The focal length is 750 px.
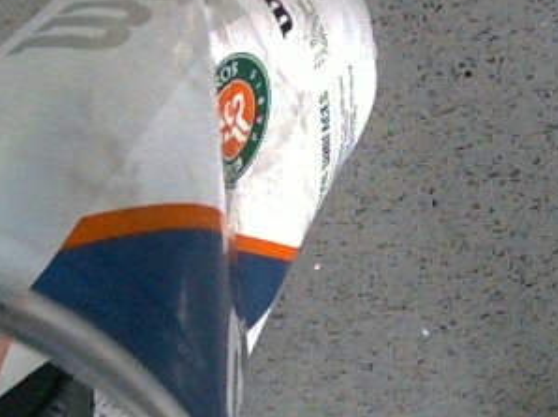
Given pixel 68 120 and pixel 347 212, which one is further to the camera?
pixel 347 212

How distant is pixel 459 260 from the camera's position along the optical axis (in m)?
0.299

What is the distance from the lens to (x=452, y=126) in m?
0.275

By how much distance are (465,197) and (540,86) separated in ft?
0.166

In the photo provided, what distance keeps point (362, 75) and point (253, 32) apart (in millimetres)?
82

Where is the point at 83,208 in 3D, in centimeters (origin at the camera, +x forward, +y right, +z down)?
(9.5, -2.4, 0.0)

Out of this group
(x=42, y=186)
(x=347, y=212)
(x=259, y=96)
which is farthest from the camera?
(x=347, y=212)

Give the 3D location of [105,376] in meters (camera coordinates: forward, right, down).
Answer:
(0.085, -0.019, 0.019)

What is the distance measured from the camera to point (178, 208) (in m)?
0.105

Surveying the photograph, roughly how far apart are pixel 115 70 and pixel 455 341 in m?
0.235

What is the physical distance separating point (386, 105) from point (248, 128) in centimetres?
12.7

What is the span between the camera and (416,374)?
33.2 centimetres

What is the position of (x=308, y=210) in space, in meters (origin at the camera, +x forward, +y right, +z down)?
(0.191, 0.008, 0.001)

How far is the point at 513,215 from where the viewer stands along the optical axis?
0.284 m

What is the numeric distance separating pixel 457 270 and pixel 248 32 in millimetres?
169

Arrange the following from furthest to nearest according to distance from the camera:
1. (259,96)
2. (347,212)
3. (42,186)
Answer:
(347,212)
(259,96)
(42,186)

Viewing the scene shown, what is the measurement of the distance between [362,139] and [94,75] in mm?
176

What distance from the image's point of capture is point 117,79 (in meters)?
0.120

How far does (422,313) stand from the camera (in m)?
0.315

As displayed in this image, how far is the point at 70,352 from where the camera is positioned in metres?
0.084

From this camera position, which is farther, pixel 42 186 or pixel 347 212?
pixel 347 212

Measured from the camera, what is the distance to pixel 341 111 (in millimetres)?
217

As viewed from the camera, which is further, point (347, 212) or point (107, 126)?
point (347, 212)
